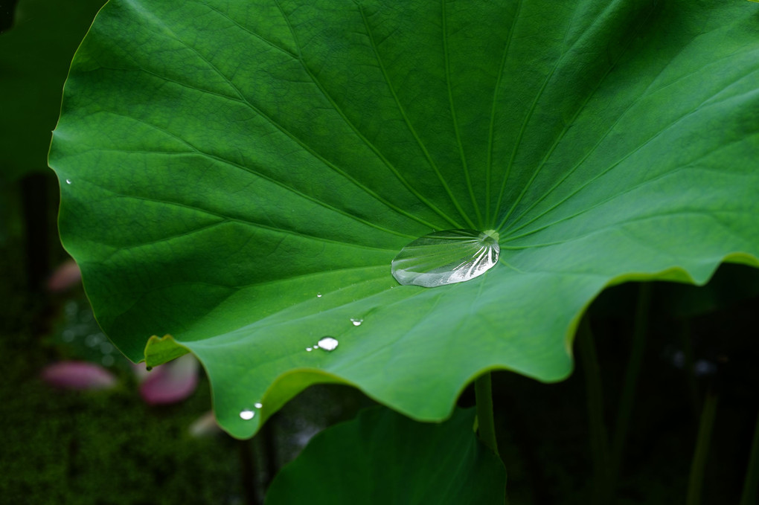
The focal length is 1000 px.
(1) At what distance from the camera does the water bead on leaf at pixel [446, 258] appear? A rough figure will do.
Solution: 470 mm
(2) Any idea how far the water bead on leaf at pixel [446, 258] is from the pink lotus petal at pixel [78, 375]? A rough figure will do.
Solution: 561 mm
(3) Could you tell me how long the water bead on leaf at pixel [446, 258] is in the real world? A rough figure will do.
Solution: 51 mm
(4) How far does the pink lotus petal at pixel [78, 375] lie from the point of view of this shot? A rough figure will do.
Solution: 925 mm
